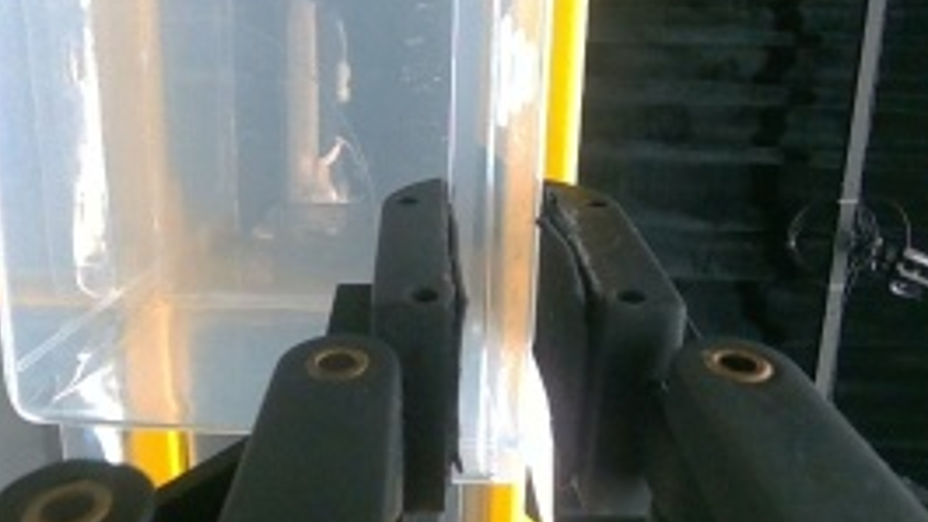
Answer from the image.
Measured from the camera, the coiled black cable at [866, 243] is 1.886 m away.
